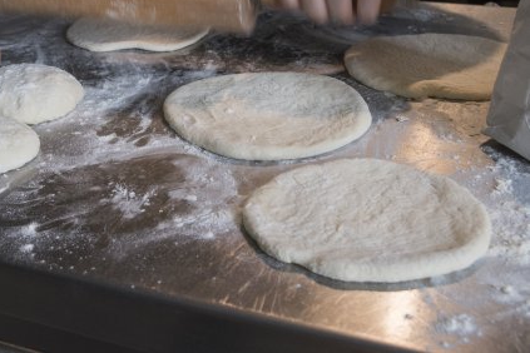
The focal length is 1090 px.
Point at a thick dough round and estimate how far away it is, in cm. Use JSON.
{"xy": [368, 222], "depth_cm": 77.6}
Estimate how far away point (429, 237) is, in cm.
75.9
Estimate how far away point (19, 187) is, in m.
0.844
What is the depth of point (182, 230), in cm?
78.3
